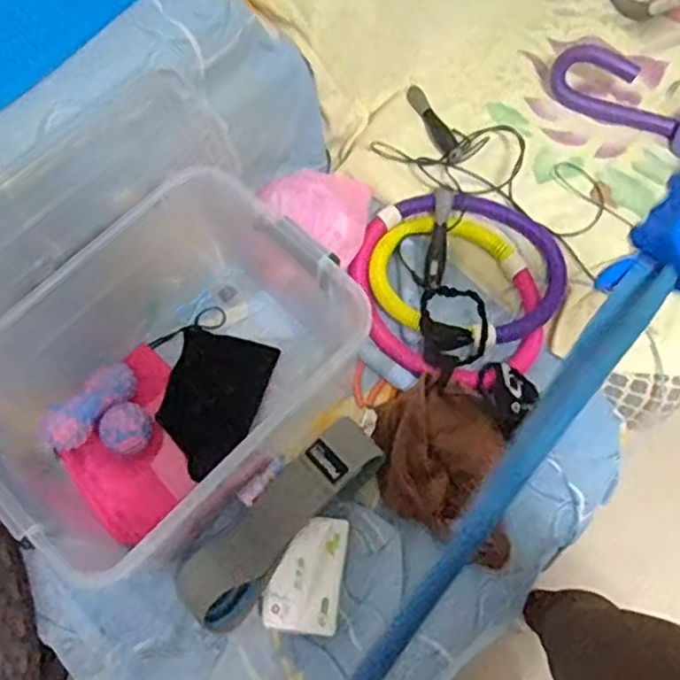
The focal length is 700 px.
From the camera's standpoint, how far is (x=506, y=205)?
108.3 cm

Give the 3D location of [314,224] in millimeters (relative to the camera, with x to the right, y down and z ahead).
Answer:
(-35, -159, 966)

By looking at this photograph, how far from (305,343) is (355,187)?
27.9 cm

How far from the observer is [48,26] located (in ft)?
2.714

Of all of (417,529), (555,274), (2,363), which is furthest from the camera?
(555,274)

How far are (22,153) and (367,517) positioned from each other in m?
0.625

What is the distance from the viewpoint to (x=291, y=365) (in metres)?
1.032

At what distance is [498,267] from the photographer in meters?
1.064

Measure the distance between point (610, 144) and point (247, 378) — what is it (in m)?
0.700

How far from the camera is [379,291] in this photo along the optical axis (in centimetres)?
103.0

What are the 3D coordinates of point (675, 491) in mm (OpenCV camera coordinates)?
(664, 301, 1389)

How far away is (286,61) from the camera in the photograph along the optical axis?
1014mm

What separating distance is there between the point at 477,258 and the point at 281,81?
15.43 inches

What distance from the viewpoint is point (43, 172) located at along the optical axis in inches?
33.61

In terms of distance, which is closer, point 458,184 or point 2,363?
point 2,363

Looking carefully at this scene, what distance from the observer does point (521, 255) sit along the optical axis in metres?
1.057

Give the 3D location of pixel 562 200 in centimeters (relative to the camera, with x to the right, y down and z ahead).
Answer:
(35.0, -21.9, 110.4)

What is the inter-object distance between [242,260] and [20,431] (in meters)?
0.371

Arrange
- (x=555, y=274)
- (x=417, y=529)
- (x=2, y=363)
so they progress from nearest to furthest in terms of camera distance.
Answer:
1. (x=2, y=363)
2. (x=417, y=529)
3. (x=555, y=274)

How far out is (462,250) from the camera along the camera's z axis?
107.6 centimetres

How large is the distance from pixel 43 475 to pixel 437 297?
0.577 metres

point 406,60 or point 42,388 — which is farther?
point 406,60

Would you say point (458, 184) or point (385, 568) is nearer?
point (385, 568)
